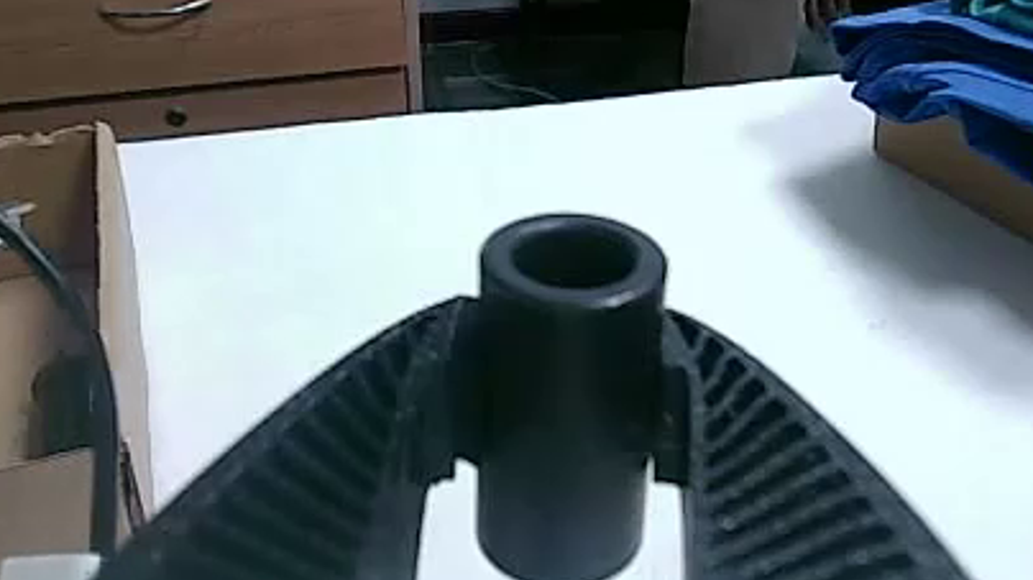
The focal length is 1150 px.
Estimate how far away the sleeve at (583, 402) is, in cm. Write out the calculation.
True size ≈ 2.0 cm
Edges: (473, 399), (660, 405)
Size in the image = √((660 - 473)² + (405 - 399)²) = 187 px
Depth = focal length × true size / size in the image = 1150 × 2.0 / 187 = 12.3 cm
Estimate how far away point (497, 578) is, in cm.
27.0
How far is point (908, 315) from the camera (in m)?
0.352
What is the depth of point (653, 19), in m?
1.782
